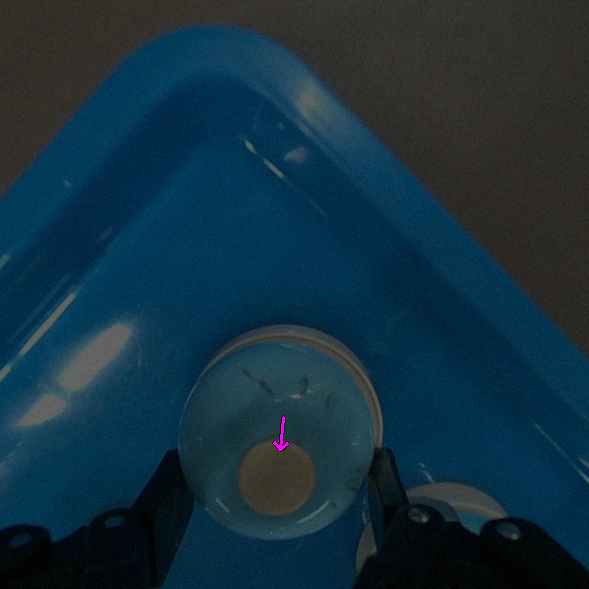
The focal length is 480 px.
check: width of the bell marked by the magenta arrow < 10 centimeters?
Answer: Yes
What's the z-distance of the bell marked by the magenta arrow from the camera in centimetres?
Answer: That's 12.3 centimeters.
